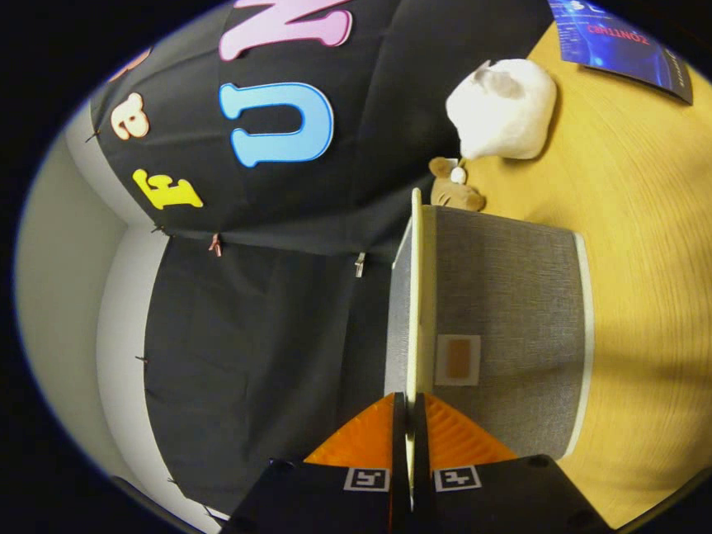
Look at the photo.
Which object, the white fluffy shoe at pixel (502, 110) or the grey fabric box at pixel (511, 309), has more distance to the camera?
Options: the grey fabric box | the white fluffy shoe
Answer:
the white fluffy shoe
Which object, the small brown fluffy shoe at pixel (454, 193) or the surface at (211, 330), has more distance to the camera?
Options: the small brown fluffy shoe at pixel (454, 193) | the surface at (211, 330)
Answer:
the surface at (211, 330)
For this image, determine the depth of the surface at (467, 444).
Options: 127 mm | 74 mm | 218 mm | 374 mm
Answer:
74 mm
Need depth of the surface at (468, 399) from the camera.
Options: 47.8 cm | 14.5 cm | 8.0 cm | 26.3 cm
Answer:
14.5 cm
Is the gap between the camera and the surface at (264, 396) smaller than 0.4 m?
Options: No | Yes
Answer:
No
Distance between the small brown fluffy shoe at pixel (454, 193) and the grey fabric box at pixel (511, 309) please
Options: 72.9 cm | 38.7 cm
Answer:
38.7 cm
